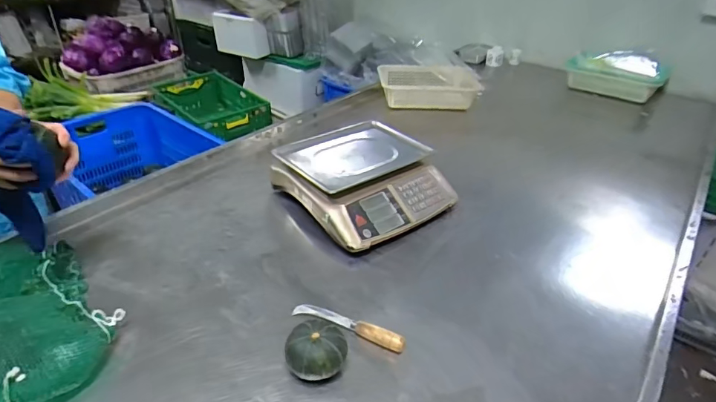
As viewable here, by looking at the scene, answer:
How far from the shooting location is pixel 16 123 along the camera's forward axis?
661 millimetres

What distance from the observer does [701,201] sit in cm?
103.8

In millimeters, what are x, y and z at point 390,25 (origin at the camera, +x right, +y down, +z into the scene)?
(175, -954, 2434)

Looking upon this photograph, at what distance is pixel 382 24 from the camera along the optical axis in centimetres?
244.4

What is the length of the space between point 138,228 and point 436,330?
66.4 centimetres

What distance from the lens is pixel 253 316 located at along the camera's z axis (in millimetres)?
791

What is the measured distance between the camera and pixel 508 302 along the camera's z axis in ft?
2.710

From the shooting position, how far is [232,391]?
0.676 meters

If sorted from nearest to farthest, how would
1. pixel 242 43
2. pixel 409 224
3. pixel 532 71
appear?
pixel 409 224 → pixel 532 71 → pixel 242 43

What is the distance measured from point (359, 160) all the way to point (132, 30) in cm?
204.2

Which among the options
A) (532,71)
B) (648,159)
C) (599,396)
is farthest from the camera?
(532,71)

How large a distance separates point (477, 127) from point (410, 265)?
0.831m

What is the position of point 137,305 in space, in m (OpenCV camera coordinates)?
(-0.393, 0.185, 0.796)

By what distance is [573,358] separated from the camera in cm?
74.0

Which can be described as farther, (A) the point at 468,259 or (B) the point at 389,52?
(B) the point at 389,52

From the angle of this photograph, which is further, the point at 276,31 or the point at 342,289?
the point at 276,31

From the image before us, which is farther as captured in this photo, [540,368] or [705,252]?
[705,252]

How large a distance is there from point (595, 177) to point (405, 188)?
1.789ft

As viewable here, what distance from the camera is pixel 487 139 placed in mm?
1555

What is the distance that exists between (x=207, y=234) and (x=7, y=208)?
0.342 metres

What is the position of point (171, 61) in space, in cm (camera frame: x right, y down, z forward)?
(-104.9, -78.2, 251.8)

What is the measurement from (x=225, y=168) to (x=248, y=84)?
158.5 cm

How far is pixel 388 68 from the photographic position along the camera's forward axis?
165.8 cm
